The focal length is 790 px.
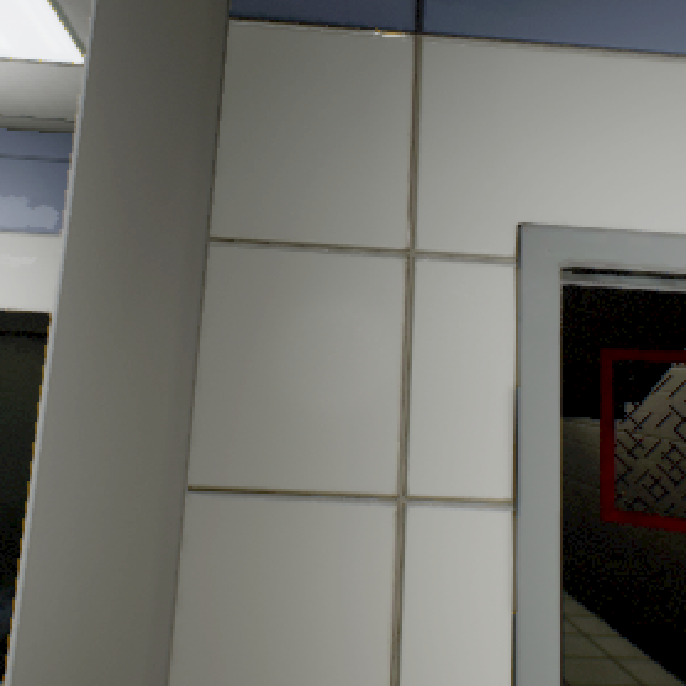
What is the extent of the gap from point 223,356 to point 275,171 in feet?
1.33

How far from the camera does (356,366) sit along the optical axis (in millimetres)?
1664

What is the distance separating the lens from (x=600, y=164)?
172 cm

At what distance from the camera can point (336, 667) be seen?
165 cm

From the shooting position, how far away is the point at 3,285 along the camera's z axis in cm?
501

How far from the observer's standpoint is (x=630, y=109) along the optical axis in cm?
173

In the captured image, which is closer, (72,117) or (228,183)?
(228,183)

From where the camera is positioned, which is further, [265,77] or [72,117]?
[72,117]

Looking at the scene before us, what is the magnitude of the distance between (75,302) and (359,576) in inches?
30.8

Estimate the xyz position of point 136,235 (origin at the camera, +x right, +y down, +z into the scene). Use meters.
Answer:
(-0.42, -0.23, 1.61)

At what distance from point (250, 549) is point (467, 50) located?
115 cm

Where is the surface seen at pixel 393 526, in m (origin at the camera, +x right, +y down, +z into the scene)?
(0.10, 0.35, 1.66)

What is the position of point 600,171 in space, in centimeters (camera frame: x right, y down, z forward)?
(57, -39, 172)

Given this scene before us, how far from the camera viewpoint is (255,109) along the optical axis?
1.66 meters

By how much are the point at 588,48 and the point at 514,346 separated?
0.71 m

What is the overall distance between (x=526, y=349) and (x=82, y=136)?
1.02 meters

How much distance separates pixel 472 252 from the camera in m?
1.69

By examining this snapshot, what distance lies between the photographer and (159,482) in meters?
1.60

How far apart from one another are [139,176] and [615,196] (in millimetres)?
1035

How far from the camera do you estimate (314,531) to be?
5.42 ft
